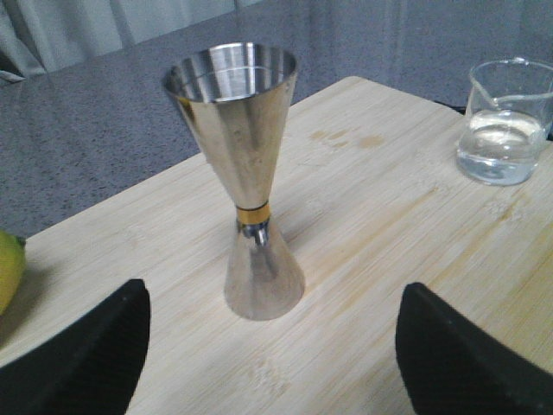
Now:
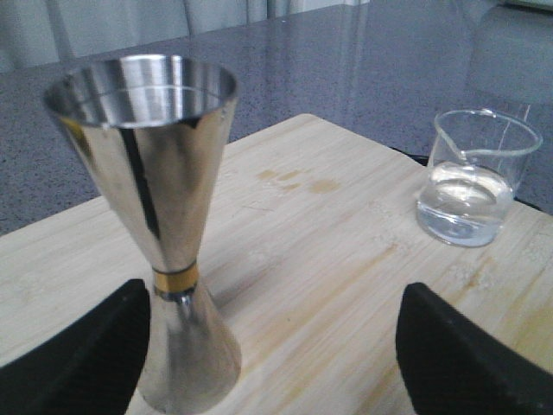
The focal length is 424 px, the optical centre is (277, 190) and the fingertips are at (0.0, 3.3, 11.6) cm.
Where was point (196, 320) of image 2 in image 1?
[270, 247]
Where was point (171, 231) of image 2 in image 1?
[251, 176]
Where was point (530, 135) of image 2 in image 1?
out of view
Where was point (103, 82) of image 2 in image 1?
[198, 68]
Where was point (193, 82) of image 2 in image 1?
[263, 62]
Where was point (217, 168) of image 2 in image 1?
[281, 126]
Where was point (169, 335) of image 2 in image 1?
[251, 258]
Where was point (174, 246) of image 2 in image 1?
[253, 188]
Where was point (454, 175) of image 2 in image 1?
[491, 121]
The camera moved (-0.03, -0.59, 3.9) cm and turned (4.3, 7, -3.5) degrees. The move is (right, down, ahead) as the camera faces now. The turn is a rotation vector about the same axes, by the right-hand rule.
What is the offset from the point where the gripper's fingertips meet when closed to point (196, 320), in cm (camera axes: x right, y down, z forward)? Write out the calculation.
Same point in image 1: (270, 247)
Lens distortion: small
With the camera's turn undone = (270, 247) rotated by (-4.3, -7, 3.5) degrees = (213, 278)
Parallax in y = 278 - 320 = -42 px
Pixels from centre = 278 - 190 = 88 px
Depth = (focal length * move down - pixels from centre * move ahead) / parallax = (424 * (-0.59) - 88 * 3.9) / (-42) = (-250.16 - 343.2) / (-42) = -593.36 / (-42) = 14.1 cm
Right of the camera = (x - centre x) * depth / focal length = (196 - 277) * 14.1 / 424 = -2.7 cm
Down from the camera = (y - centre y) * depth / focal length = (320 - 190) * 14.1 / 424 = 4.3 cm
From the fingertips = (right, down, depth) - fingertips = (-2.7, 4.3, 14.1) - (0.0, 3.3, 11.6) = (-2.7, 1.0, 2.5) cm
Would closing now pinch that exact spot? no
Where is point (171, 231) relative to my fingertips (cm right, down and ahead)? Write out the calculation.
Same point in image 1: (251, 176)
Lens distortion: small
With the camera's turn undone = (251, 176) rotated by (-4.3, -7, 3.5) degrees = (198, 205)
Parallax in x = 198 - 171 = 27 px
Pixels from centre = 198 - 277 = -79 px
Depth = (focal length * move right - pixels from centre * move ahead) / parallax = (424 * (-0.03) - (-79) * 3.9) / 27 = (-12.72 - (-308.1)) / 27 = 295.38 / 27 = 10.9 cm
Right of the camera = (x - centre x) * depth / focal length = (171 - 277) * 10.9 / 424 = -2.7 cm
Down from the camera = (y - centre y) * depth / focal length = (231 - 190) * 10.9 / 424 = 1.1 cm
From the fingertips = (right, down, depth) - fingertips = (-2.7, 1.1, 10.9) - (0.0, 3.3, 11.6) = (-2.7, -2.2, -0.7) cm
Would closing now pinch that exact spot? no
